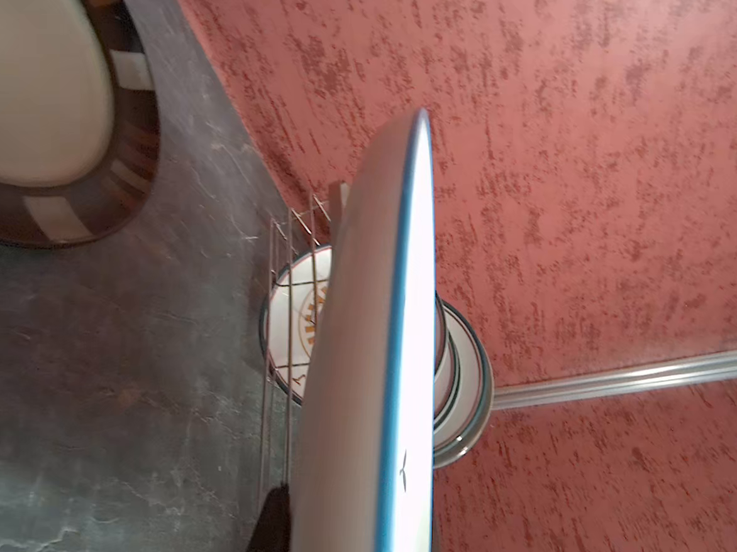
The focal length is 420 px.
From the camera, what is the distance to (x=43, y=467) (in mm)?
191

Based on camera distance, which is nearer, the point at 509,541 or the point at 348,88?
the point at 348,88

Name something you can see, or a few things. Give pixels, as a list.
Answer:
- watermelon plate (370, 382)

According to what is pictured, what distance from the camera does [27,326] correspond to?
0.640 ft

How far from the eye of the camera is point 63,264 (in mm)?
223

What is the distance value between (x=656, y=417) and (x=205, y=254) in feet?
3.04

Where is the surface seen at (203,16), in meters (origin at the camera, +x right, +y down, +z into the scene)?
(-0.184, -0.270, 0.446)

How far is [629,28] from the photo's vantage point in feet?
1.55

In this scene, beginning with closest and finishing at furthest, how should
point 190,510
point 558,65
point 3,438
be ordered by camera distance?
point 3,438
point 190,510
point 558,65

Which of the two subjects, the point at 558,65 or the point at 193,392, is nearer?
the point at 193,392

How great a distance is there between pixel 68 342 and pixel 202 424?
0.423 feet

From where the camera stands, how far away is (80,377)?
22.0 cm

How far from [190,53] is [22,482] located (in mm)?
382

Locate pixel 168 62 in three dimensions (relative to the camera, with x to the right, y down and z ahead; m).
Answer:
(-0.185, -0.184, 0.366)

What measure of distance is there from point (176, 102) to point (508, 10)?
0.35 m

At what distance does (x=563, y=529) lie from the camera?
0.83m

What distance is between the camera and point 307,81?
1.635 feet

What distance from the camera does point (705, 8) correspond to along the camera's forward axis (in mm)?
465
